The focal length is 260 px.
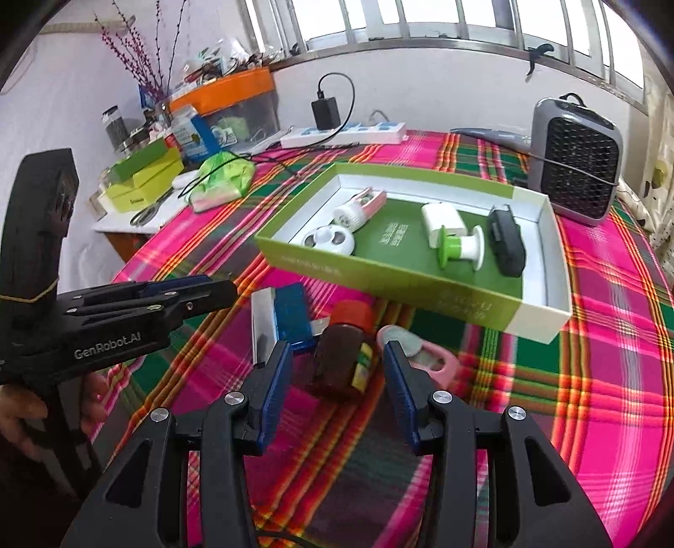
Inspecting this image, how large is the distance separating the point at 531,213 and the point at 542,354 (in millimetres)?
152

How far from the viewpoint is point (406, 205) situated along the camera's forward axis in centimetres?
25.6

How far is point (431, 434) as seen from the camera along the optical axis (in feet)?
0.21

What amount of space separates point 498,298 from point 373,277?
0.08 meters

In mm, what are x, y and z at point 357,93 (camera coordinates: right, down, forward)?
(56, -484, 531)

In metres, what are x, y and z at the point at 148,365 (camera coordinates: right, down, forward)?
(-0.168, 0.074, 0.180)

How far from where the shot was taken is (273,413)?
0.259 feet

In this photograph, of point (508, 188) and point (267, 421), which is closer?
point (267, 421)

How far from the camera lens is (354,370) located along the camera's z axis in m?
0.12

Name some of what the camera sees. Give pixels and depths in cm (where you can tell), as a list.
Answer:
- pink-and-green plaid tablecloth (611,337)
- red cap (352,315): 14.8 cm
- shallow green cardboard box (421,291): 15.7 cm

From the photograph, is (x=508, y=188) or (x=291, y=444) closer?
(x=291, y=444)

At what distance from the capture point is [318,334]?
0.16m

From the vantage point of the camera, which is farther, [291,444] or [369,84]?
[369,84]

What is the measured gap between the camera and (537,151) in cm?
18.2

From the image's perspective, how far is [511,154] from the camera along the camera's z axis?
0.33 m

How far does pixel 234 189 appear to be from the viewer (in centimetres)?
34.2

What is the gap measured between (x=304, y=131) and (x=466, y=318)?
0.49m

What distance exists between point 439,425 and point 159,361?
0.722ft
